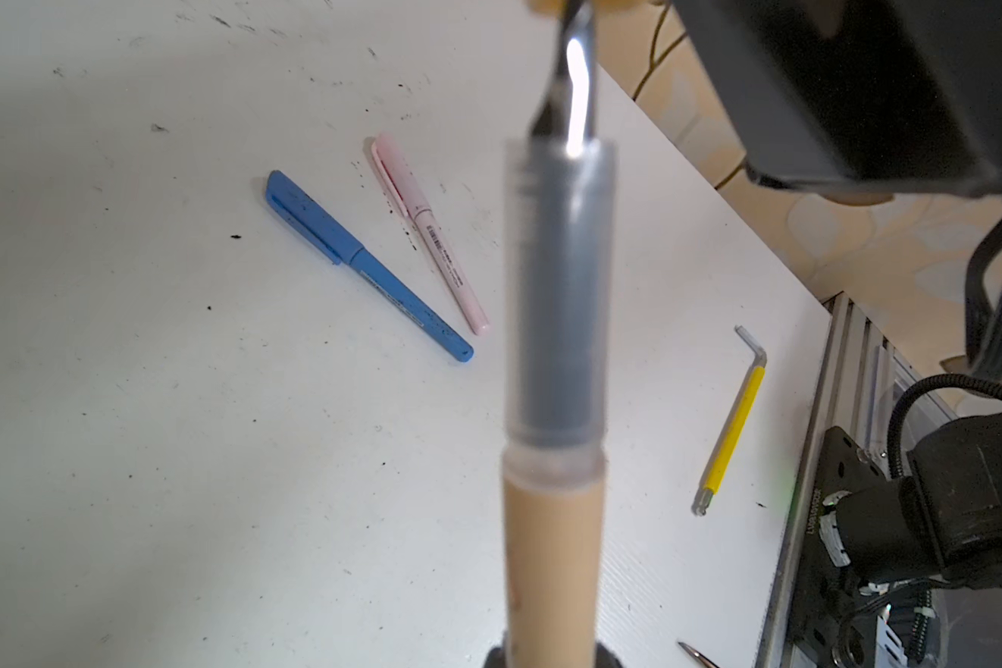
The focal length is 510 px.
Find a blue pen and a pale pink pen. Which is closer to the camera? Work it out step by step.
Blue pen: pixel (286, 197), depth: about 26.8 cm
Pale pink pen: pixel (386, 153), depth: about 31.9 cm
Compare the depths: 26.8 < 31.9
Answer: blue pen
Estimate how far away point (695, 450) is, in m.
0.360
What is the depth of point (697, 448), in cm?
36.2
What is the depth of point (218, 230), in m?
0.253
